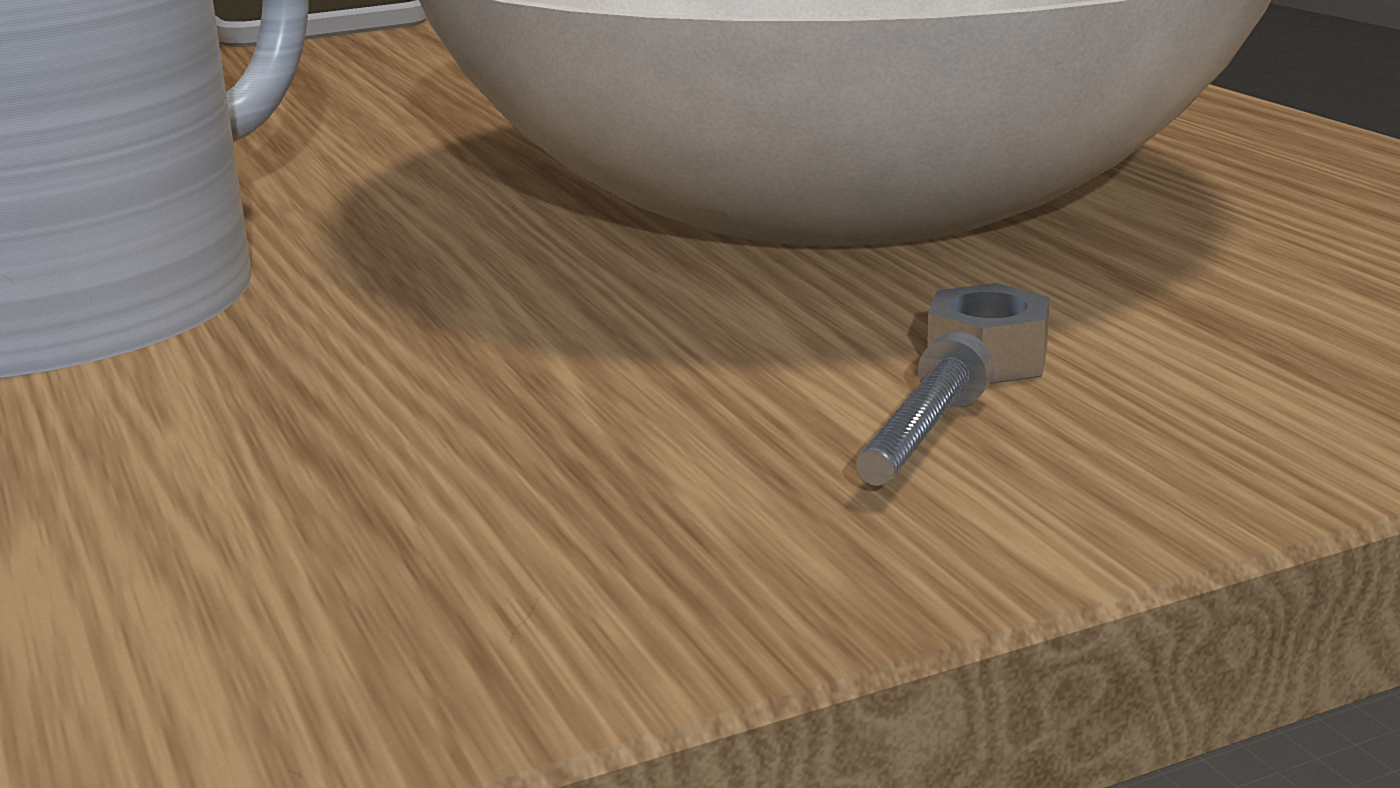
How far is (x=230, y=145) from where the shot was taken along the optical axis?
13.06 inches

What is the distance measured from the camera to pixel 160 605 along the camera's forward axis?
8.86 inches

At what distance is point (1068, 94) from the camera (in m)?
0.301

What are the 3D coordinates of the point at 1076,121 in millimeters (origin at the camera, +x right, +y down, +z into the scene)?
(68, -49, 308)

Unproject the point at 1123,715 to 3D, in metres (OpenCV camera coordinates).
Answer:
(0.056, 0.042, 0.225)

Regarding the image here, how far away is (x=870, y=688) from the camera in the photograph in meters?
0.205

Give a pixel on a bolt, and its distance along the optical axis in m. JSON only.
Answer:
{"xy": [940, 389], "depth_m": 0.262}

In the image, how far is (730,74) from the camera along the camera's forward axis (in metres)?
0.292

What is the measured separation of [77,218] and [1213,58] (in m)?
0.209

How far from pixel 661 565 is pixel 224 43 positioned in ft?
1.259

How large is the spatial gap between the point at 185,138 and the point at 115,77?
0.065ft

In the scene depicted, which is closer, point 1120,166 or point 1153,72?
point 1153,72

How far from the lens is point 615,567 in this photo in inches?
9.08

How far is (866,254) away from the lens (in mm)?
346

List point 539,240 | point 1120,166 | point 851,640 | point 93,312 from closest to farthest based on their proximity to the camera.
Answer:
point 851,640, point 93,312, point 539,240, point 1120,166

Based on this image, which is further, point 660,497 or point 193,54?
point 193,54

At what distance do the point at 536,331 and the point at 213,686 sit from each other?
0.391ft

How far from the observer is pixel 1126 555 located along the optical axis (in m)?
0.229
